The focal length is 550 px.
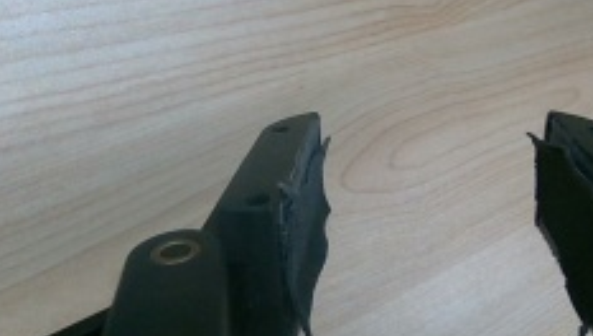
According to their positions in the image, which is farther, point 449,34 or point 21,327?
point 449,34

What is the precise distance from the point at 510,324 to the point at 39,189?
6.92 inches

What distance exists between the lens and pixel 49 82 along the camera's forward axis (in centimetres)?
18.7

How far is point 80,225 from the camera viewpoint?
0.601 ft

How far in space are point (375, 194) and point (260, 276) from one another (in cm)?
13.0

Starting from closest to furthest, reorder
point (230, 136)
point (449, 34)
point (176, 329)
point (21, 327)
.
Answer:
point (176, 329) < point (21, 327) < point (230, 136) < point (449, 34)

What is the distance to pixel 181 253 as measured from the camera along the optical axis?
0.081 meters

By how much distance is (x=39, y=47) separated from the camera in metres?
0.188

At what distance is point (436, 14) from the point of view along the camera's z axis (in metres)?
0.226

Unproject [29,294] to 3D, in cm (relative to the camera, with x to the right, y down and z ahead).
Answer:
(-7.7, 3.7, 17.7)

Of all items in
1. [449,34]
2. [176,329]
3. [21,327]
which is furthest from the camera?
[449,34]

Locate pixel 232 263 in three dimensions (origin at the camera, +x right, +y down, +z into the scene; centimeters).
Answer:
(-0.9, 1.4, 8.4)

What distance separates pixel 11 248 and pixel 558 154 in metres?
0.157

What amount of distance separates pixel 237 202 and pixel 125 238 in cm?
11.2

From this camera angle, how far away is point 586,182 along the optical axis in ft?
0.271

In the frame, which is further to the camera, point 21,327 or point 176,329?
point 21,327

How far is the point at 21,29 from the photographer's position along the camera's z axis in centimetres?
18.7

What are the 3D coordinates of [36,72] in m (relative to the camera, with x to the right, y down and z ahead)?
(-0.078, -0.030, 0.186)

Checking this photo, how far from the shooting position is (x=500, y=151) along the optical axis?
22.5 cm

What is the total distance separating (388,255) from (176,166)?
8.2cm

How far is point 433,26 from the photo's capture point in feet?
0.739

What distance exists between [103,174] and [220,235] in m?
0.115

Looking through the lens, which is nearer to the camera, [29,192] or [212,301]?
[212,301]
